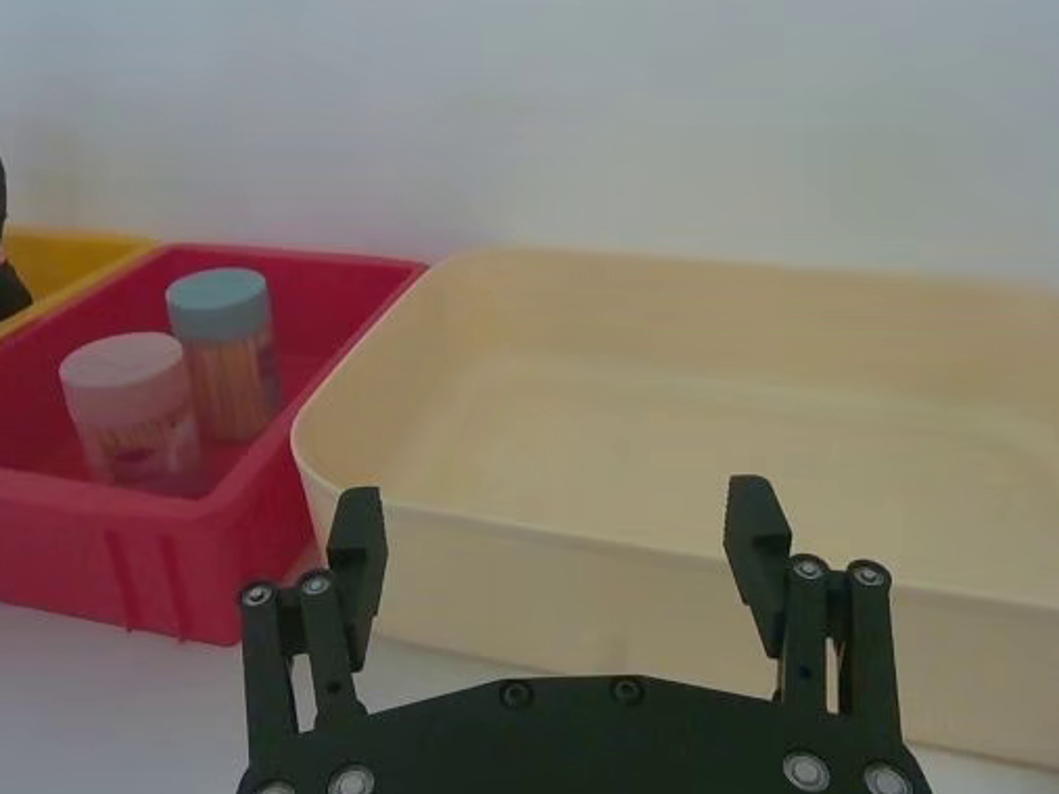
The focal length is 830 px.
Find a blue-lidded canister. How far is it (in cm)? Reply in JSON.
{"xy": [216, 306], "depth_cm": 40.1}
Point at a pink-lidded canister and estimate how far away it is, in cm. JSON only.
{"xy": [124, 383], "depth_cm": 33.4}
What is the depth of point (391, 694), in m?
0.30
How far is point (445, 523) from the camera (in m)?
0.27
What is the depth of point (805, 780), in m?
0.10
